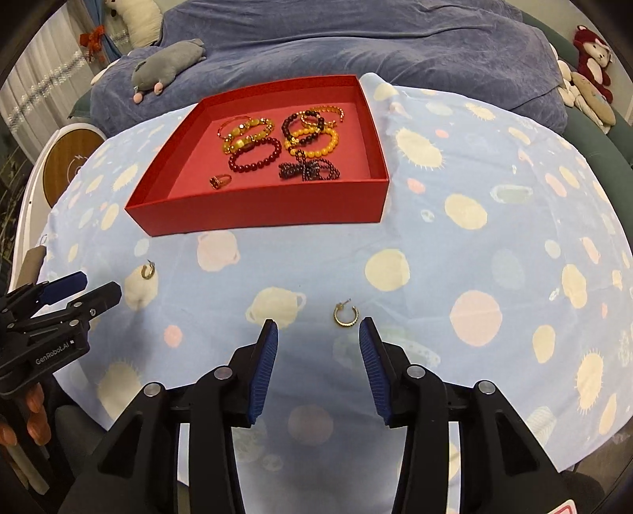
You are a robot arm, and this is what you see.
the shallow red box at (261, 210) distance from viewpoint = 19.0 cm
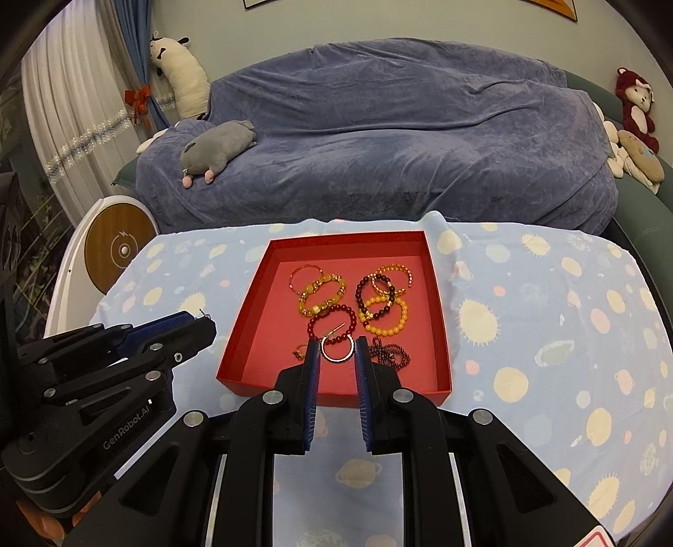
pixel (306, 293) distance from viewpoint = 37.7 cm
